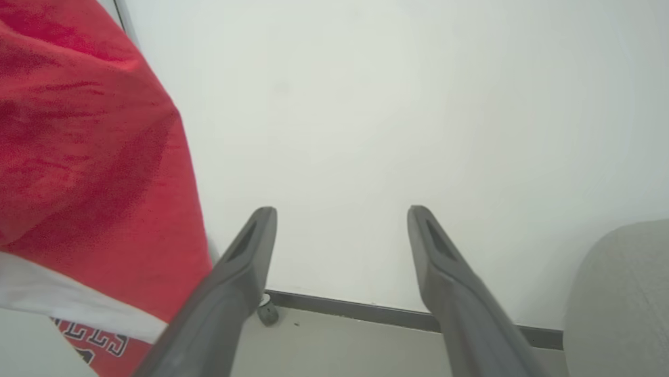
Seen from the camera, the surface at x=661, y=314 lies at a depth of 10.7 inches.
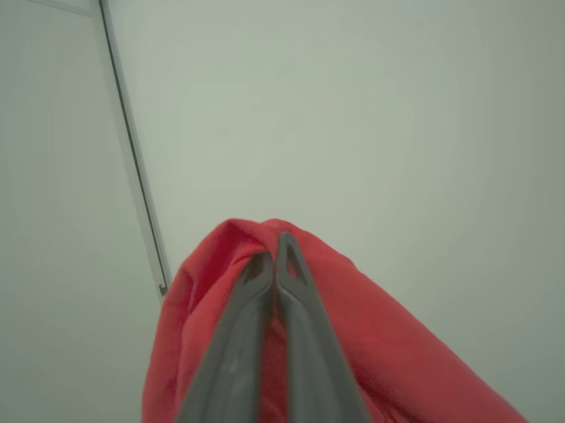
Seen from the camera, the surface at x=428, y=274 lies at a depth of 18.6 inches.
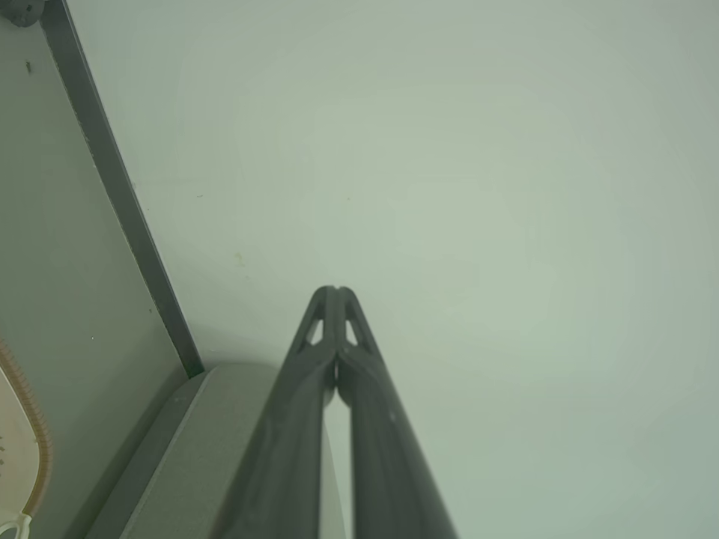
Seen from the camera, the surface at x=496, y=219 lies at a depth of 23.5 inches.
